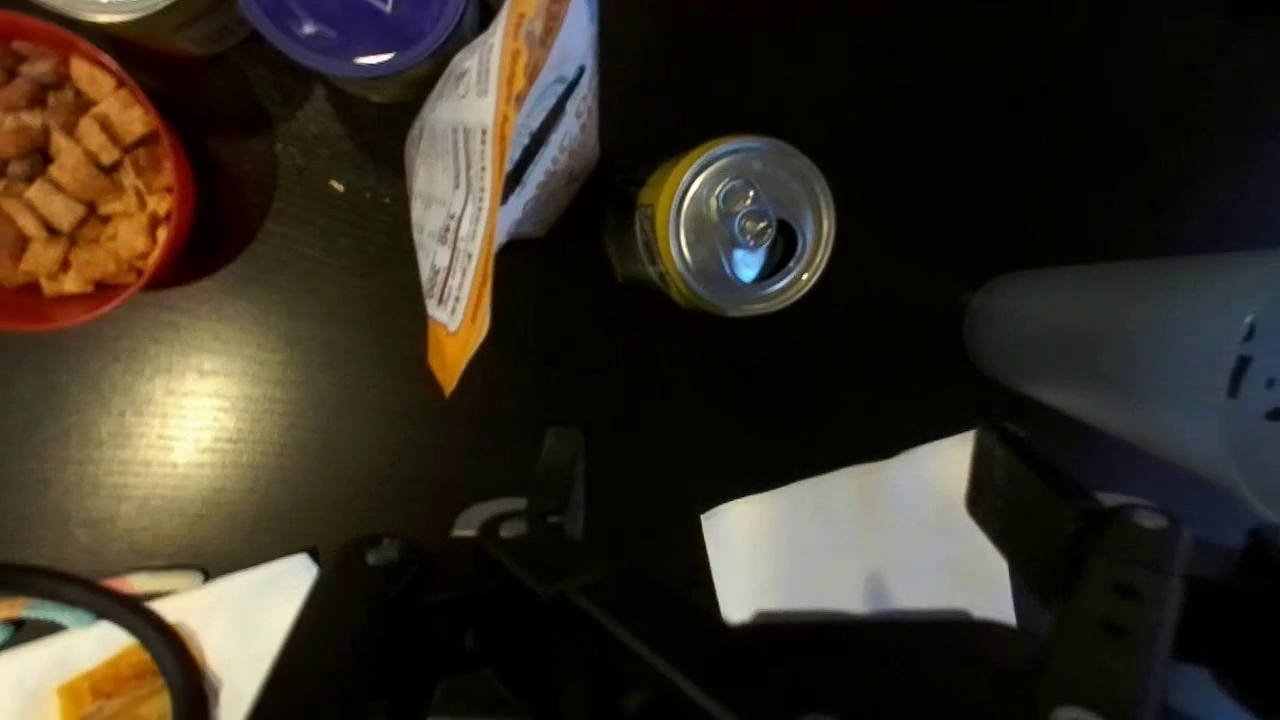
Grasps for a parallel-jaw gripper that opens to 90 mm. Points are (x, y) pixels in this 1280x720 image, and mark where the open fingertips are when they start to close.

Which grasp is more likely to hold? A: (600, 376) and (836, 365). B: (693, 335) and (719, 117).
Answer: B

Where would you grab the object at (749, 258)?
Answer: [[711, 114], [731, 341]]

